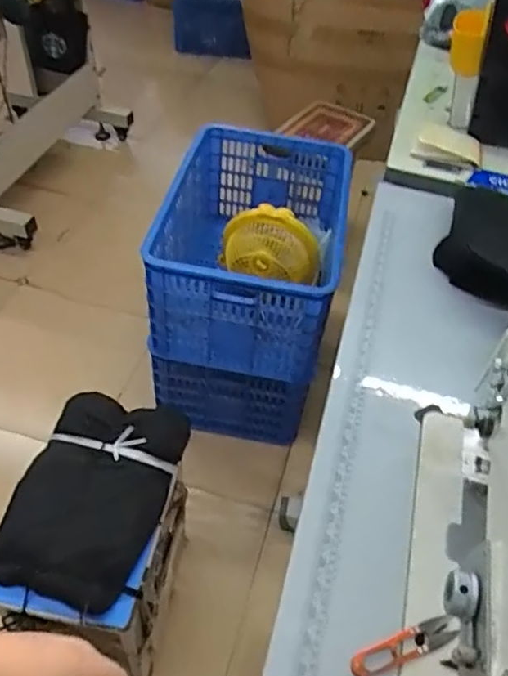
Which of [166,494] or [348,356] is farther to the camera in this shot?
[166,494]

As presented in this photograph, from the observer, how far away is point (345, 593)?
23.69 inches

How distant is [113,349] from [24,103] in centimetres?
122.0

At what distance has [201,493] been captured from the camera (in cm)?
145.9

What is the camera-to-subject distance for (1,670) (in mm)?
376

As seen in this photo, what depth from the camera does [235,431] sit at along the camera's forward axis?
1.546 meters

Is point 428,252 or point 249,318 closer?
point 428,252

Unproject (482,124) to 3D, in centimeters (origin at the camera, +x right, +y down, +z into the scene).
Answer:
(50.2, -47.0, 121.3)

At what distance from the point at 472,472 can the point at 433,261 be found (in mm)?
392

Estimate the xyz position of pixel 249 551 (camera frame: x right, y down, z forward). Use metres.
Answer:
(-0.009, 0.516, 1.410)

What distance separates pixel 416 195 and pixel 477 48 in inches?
16.12

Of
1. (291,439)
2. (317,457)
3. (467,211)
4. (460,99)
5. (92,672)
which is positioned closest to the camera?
(92,672)

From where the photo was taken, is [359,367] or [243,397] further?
[243,397]

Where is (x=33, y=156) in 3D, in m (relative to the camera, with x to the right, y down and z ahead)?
(-0.853, -0.704, 2.170)

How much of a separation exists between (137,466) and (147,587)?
0.192 metres

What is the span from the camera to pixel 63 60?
2.329 m

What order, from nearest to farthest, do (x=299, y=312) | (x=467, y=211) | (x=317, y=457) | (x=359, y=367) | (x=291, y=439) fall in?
(x=317, y=457), (x=359, y=367), (x=467, y=211), (x=299, y=312), (x=291, y=439)

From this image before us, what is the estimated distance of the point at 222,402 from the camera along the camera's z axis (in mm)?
1461

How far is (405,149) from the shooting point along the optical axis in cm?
116.5

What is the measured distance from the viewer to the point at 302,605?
0.593m

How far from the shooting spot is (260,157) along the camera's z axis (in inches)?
62.77

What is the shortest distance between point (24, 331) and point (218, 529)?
857mm

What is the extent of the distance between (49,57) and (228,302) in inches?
67.81
